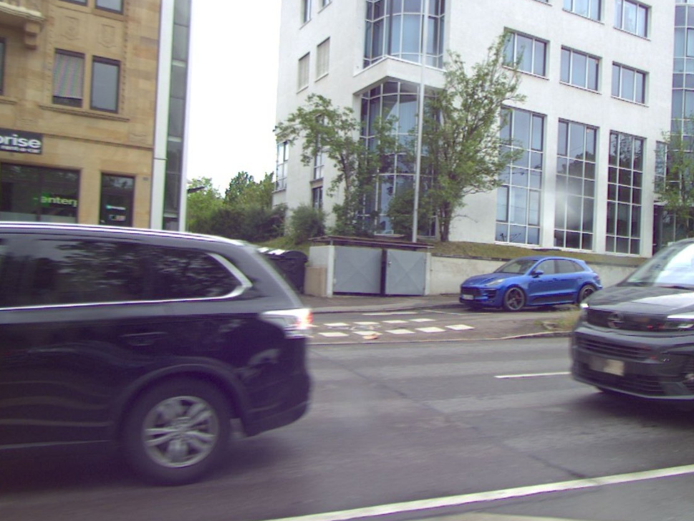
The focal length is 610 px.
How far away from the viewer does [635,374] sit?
5.91 m

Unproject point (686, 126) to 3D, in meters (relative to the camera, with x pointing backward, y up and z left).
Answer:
(-30.88, 6.56, -17.36)

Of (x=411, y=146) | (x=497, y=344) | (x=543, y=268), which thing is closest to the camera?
(x=497, y=344)

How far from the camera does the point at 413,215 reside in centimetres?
2217

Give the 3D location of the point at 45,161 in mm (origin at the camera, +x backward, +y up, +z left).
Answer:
(-20079, 3070, 9661)

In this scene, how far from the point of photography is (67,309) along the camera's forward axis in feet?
12.8

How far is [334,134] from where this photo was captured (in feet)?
78.1

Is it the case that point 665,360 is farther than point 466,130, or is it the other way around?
point 466,130

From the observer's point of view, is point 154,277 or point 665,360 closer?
point 154,277

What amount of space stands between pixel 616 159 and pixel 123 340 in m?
31.8

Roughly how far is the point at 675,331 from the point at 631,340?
490mm

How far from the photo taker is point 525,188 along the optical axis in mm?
28477

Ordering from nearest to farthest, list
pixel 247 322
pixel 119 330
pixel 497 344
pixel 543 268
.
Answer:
1. pixel 119 330
2. pixel 247 322
3. pixel 497 344
4. pixel 543 268

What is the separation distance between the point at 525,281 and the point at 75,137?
14886 mm

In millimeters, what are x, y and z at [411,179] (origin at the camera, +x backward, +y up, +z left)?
(-26601, 3376, -2806)

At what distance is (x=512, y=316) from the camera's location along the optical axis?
13.3m

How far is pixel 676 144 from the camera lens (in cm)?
3064

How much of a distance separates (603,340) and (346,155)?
61.2 ft

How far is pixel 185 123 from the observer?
2711 centimetres

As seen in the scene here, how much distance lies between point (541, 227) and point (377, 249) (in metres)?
11.4

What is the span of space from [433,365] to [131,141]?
53.4ft

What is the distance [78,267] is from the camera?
396 cm

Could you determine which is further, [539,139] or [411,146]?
[539,139]
